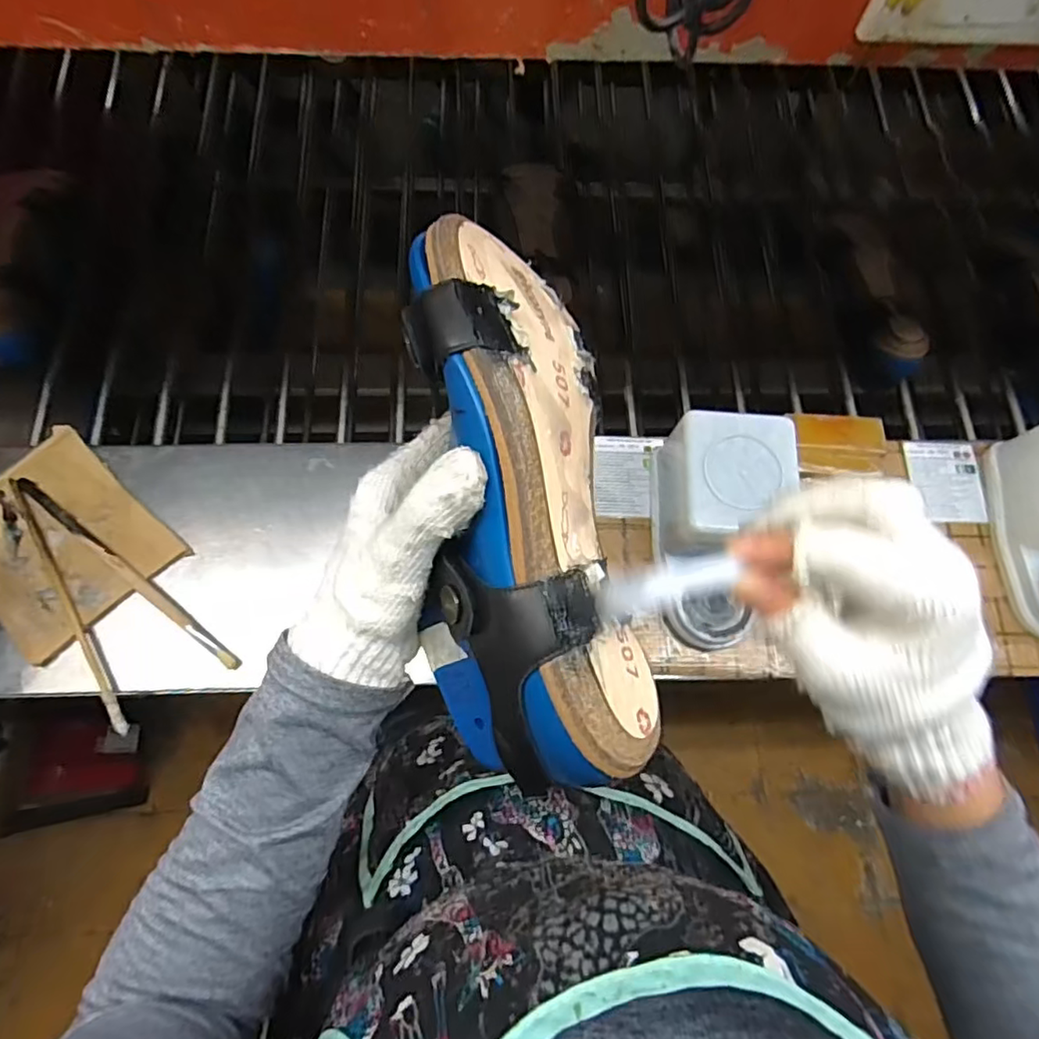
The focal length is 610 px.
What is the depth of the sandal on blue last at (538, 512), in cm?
26.3
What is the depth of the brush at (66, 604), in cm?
54.4
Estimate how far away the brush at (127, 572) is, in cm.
55.0
